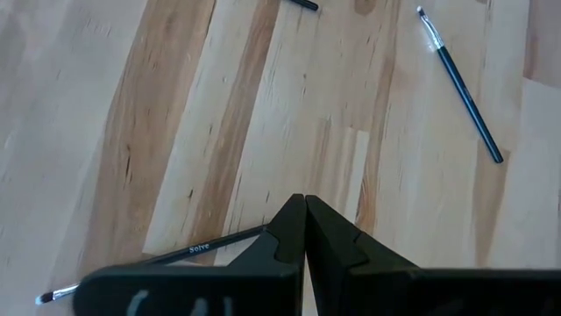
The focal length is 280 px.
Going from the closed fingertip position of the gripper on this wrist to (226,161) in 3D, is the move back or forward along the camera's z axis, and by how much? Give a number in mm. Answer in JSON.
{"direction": "forward", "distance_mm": 78}

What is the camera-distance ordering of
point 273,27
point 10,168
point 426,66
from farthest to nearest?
point 426,66, point 273,27, point 10,168

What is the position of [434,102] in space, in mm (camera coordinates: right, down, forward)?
(120, -46, 224)

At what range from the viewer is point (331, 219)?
0.083 meters

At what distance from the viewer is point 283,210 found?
3.51 inches

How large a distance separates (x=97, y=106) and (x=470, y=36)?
0.293 metres

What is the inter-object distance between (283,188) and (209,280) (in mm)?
158

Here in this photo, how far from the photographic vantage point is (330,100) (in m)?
0.207

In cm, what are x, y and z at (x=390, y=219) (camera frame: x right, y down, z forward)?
(7.7, 4.2, 20.2)

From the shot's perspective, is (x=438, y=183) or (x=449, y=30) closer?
(x=438, y=183)

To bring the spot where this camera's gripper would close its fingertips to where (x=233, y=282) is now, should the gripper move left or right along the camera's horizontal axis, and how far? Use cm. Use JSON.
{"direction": "left", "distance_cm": 1.6}

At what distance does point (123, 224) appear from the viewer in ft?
0.559

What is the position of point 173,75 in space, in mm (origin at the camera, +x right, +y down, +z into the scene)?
(-72, -57, 189)

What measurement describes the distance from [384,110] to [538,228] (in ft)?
0.519

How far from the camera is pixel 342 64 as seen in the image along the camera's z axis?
0.213 meters

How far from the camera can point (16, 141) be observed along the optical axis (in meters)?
0.166

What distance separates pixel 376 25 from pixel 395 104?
0.065 metres

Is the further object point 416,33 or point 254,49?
point 416,33

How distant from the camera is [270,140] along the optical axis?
195 mm

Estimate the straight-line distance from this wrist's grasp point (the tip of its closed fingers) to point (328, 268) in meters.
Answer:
0.037

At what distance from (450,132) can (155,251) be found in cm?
22.9

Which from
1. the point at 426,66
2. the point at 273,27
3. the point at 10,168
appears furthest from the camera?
the point at 426,66

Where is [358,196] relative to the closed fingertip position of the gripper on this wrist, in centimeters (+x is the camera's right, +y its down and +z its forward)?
(4.3, 0.6, 9.1)

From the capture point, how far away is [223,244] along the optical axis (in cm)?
17.8

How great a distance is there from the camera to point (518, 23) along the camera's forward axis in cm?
25.3

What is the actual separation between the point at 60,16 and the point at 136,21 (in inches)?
1.77

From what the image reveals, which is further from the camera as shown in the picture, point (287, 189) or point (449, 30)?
point (449, 30)
